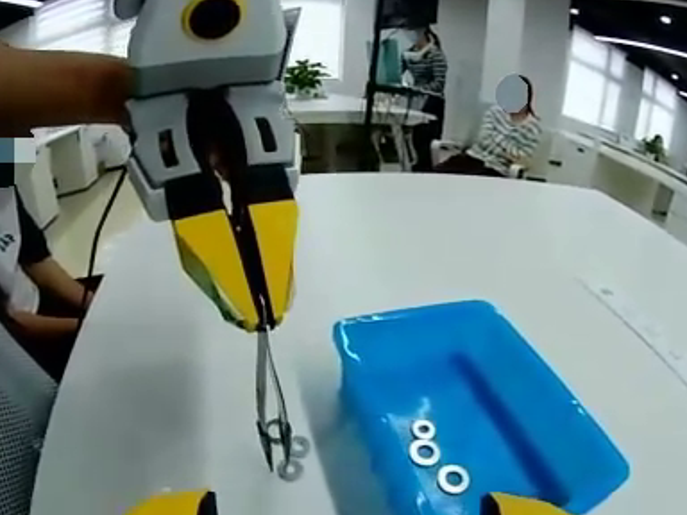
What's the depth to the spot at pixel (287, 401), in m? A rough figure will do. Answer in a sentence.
Measured from the camera, the spot at pixel (287, 401) is 0.24 metres away.
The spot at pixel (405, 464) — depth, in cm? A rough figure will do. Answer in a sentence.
From the viewpoint of this photo, the spot at pixel (405, 464) is 15 centimetres away.
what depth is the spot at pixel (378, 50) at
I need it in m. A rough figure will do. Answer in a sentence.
The spot at pixel (378, 50) is at a depth of 1.70 metres.
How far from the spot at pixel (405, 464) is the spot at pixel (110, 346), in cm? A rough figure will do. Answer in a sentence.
The estimated distance from the spot at pixel (405, 464) to the spot at pixel (110, 346) is 27 centimetres.
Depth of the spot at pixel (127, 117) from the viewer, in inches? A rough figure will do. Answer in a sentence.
The spot at pixel (127, 117) sits 6 inches from the camera.
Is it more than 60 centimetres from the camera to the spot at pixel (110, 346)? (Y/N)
N.
